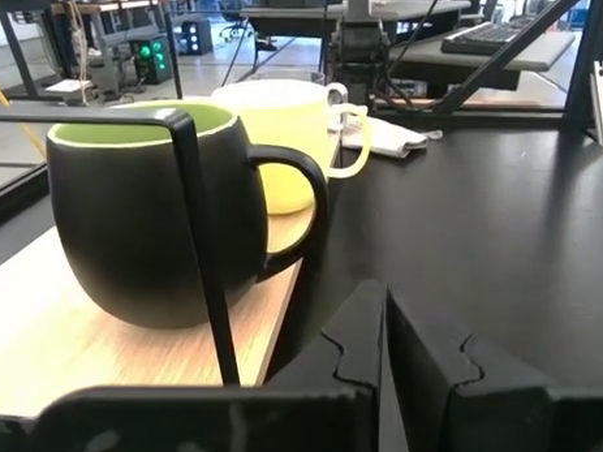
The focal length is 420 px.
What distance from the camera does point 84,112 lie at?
0.422ft

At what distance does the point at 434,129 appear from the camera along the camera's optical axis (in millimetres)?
677

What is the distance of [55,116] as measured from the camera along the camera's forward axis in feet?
0.42

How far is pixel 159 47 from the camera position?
473.9 centimetres

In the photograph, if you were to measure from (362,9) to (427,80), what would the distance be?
0.38 m

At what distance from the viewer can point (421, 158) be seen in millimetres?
572

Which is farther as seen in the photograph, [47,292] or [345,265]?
[345,265]

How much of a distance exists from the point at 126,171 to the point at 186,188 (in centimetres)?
7.3

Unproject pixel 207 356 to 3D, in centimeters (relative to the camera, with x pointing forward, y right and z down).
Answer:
(24.2, -5.2, 7.3)

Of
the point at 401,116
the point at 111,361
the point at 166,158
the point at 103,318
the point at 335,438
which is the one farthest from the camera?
the point at 401,116

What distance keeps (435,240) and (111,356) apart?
28.3 cm

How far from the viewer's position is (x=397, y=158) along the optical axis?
1.886 feet

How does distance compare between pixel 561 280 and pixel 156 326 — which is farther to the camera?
pixel 561 280

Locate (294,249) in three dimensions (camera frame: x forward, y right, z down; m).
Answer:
(0.264, -0.003, 0.015)

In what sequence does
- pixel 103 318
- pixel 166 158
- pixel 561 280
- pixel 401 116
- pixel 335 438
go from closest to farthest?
1. pixel 335 438
2. pixel 166 158
3. pixel 103 318
4. pixel 561 280
5. pixel 401 116

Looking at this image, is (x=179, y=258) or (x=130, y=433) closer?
(x=130, y=433)

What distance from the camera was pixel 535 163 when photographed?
54.1cm

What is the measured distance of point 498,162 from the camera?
551mm

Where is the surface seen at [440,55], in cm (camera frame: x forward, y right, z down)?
(93.9, 32.0, -39.2)

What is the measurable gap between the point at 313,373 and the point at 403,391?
0.03 m

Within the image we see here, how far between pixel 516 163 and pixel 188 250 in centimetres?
49.0

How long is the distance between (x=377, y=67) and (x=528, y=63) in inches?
14.87

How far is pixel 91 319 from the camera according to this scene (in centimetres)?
27.4
